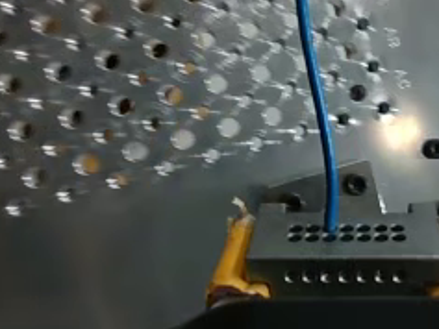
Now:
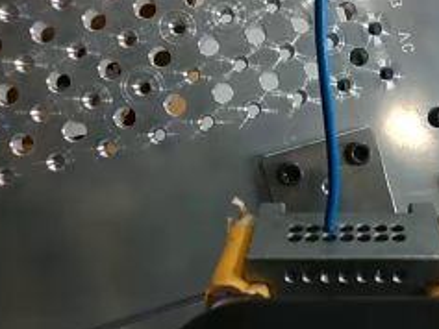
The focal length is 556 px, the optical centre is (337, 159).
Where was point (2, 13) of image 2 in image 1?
[22, 54]
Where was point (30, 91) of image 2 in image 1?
[44, 127]
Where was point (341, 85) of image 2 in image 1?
[341, 119]
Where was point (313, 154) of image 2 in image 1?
[313, 185]
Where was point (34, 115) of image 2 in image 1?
[48, 150]
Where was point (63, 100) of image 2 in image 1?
[76, 136]
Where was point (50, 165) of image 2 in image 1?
[64, 197]
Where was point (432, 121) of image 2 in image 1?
[426, 152]
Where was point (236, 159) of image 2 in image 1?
[240, 190]
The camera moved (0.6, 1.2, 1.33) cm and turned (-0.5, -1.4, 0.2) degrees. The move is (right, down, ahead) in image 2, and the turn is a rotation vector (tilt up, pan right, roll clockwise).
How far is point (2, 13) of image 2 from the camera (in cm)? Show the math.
Match in image 1: (22, 54)
Lens distortion: small
With the camera's turn undone = (22, 54) rotated by (0.5, 1.4, -0.2) degrees = (39, 51)
Disparity in y = 51 - 13 = 38 px
Pixels from centre = 51 - 159 = -108 px
Depth = (focal length * move down - pixels from centre * move ahead) / disparity = (556 * 1.2 - (-108) * 1.33) / 38 = (667.2 - (-143.64)) / 38 = 810.84 / 38 = 21.3 cm
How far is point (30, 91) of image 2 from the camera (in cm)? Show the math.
Match in image 1: (44, 127)
Lens distortion: small
With the camera's turn undone = (44, 127) rotated by (0.5, 1.4, -0.2) degrees = (61, 124)
Disparity in y = 124 - 91 = 33 px
Pixels from centre = 124 - 159 = -35 px
Depth = (focal length * move down - pixels from centre * move ahead) / disparity = (556 * 1.2 - (-35) * 1.33) / 33 = (667.2 - (-46.55)) / 33 = 713.75 / 33 = 21.6 cm
